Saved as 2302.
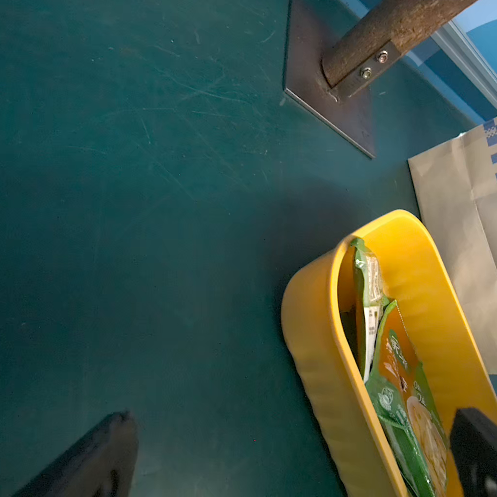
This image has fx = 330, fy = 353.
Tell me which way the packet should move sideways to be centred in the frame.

Left.

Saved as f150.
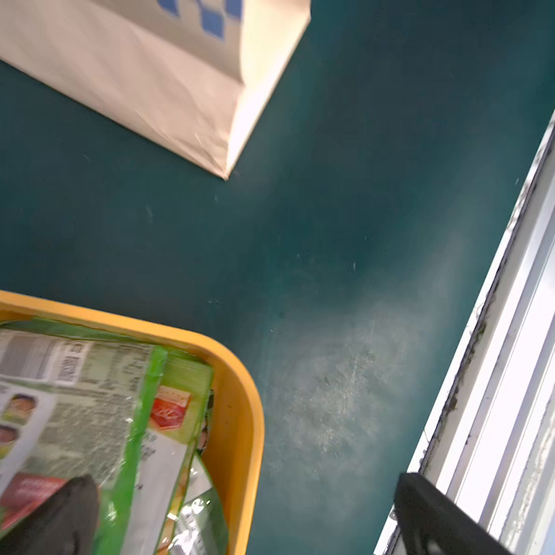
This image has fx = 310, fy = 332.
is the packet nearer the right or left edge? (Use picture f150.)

Left.

